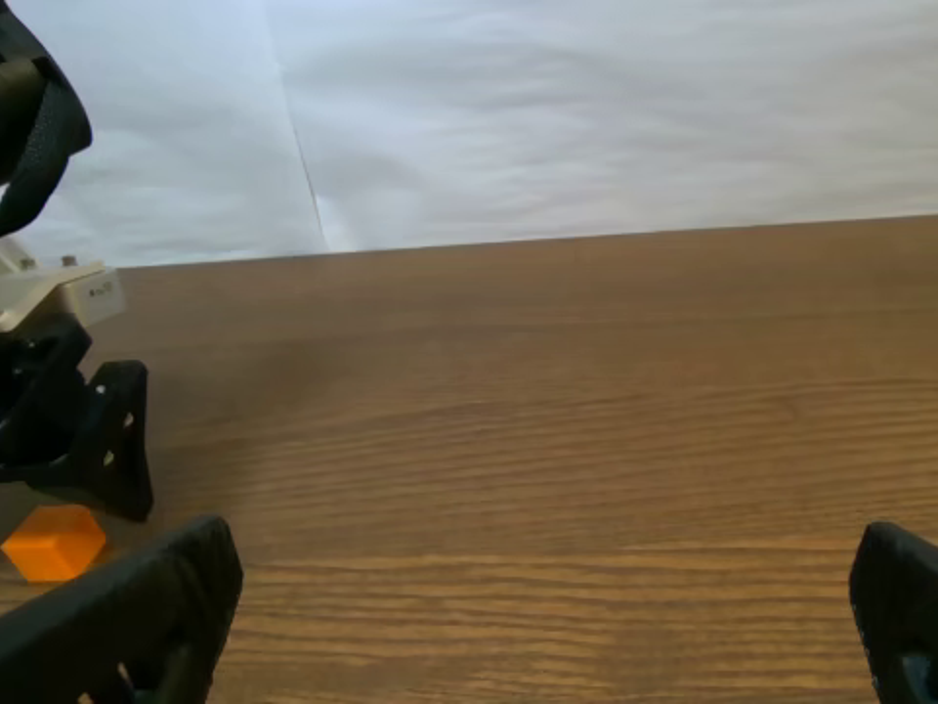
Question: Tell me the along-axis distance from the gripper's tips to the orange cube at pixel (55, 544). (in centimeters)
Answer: about 15.1 centimeters

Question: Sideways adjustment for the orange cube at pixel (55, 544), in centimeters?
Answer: 23.8 centimeters left

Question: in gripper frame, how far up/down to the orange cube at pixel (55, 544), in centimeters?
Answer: 15.1 centimeters down

